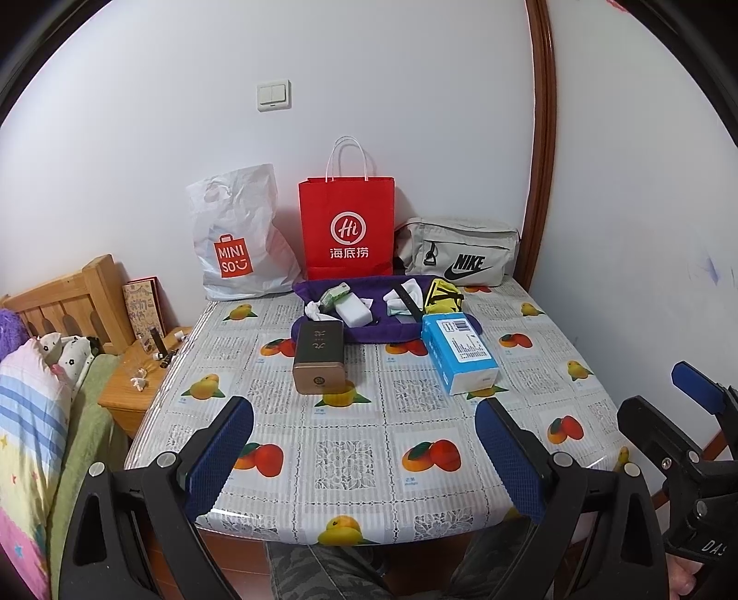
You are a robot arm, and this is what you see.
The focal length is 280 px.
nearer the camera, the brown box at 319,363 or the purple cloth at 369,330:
the brown box
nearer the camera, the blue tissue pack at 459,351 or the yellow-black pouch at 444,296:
the blue tissue pack
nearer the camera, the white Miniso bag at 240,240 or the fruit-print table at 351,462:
the fruit-print table
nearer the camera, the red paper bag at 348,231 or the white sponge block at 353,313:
the white sponge block
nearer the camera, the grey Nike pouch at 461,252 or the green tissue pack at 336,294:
the green tissue pack
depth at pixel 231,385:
45.5 centimetres
